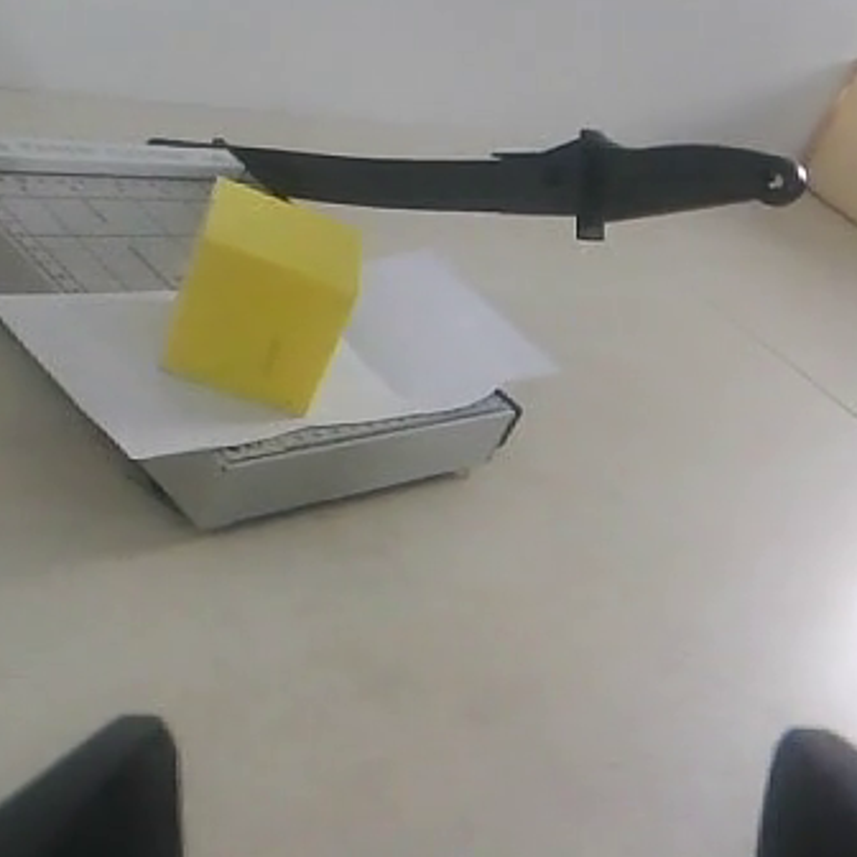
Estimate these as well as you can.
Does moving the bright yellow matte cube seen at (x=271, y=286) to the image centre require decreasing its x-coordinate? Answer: no
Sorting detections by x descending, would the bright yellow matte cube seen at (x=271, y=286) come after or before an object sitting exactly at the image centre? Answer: after
